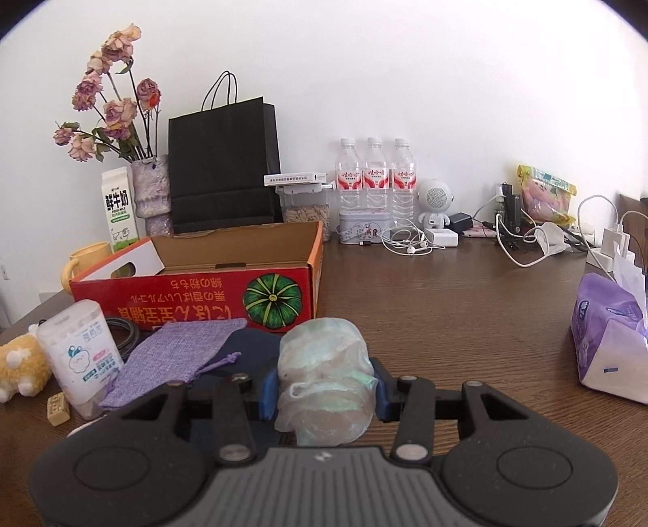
depth gap the red box located at (x=195, y=300) vs the spot at (x=476, y=398) - 0.215 m
true distance the spot at (x=307, y=304) to the red box located at (x=195, y=300) - 0.117 m
the spot at (x=472, y=238) depth value - 0.633 m
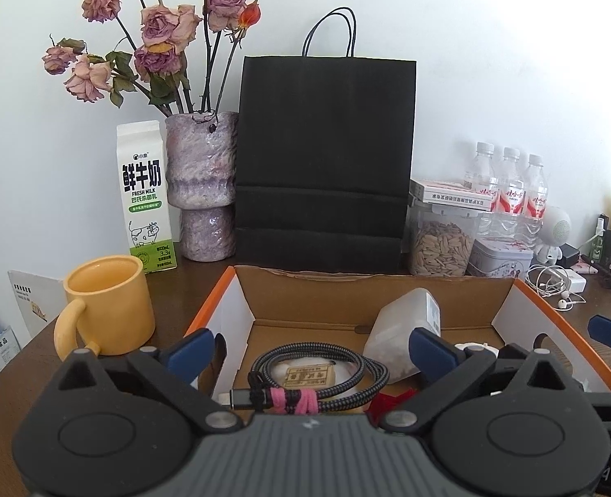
true distance the spot at (x=266, y=390) to the spot at (x=267, y=30) - 0.556 m
the spot at (x=187, y=133) depth value - 0.403 m
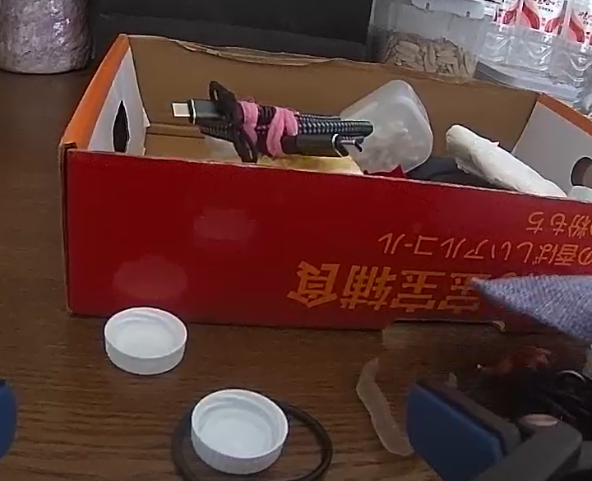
true distance the box located at (x=298, y=251) to the spot at (x=108, y=474) - 0.105 m
the spot at (x=264, y=238) depth value - 0.223 m
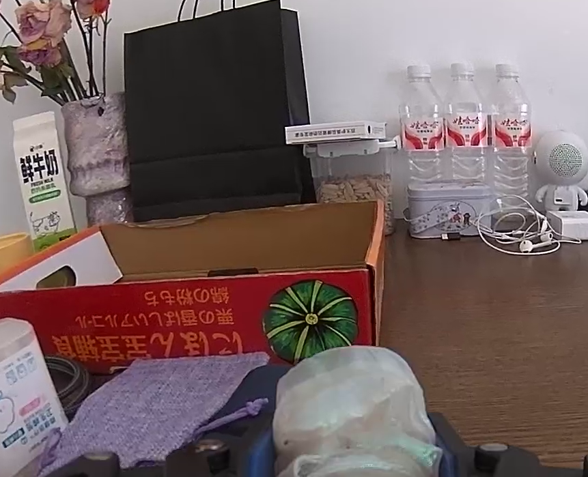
true distance the crumpled translucent plastic bag located at (x=352, y=446) to the spot at (x=332, y=316) - 0.199 m
the spot at (x=31, y=44) depth value - 0.602 m
